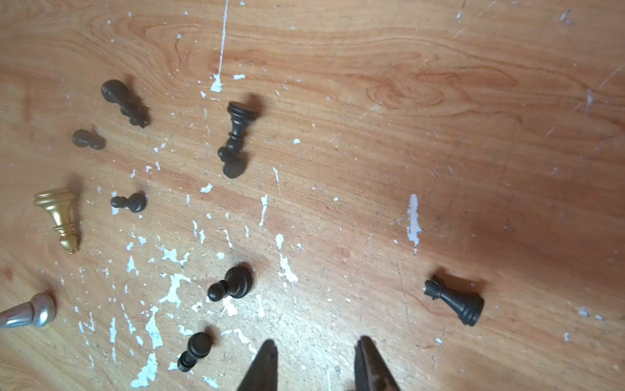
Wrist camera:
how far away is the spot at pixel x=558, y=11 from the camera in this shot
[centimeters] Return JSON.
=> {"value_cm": 14.6}
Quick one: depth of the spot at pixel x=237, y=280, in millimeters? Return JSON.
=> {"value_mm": 198}
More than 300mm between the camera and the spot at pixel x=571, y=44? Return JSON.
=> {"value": false}
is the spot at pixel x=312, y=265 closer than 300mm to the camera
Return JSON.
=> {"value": true}
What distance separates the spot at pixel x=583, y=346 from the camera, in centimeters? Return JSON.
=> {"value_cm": 13.9}
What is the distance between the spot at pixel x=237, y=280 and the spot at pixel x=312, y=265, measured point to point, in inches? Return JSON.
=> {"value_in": 2.1}
